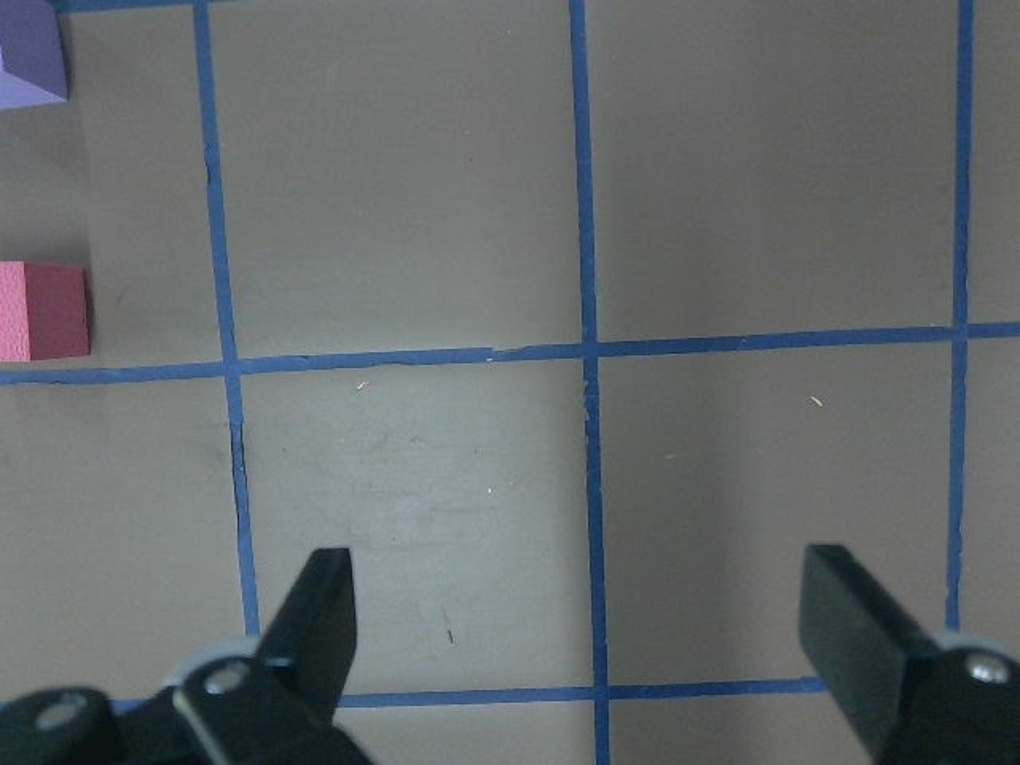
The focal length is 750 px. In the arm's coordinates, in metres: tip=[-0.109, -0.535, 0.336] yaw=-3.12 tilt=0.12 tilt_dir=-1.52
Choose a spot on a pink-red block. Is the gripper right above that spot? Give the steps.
Pink-red block: pixel (42, 311)
Where the gripper would land: (554, 394)
Gap right in the image ≈ -0.316 m
Gap up in the image ≈ 0.061 m
Image right, in the arm's axes = (cos(yaw), sin(yaw)) = (cos(-3.12), sin(-3.12)) = (-1.000, -0.022)
Image up, in the arm's axes = (-sin(yaw), cos(yaw)) = (0.022, -1.000)
Move = gap right × image right + gap up × image up = -0.316 × (-1.000, -0.022) + 0.061 × (0.022, -1.000) = (0.317, -0.054) m
Goal = tip + move = (-0.109, -0.535) + (0.317, -0.054) = (0.208, -0.589) m
Distance to move = √(0.317² + (-0.054)²) = 0.322 m
Lined up (within 0.02 m)? 0.322 ≥ 0.02, so no
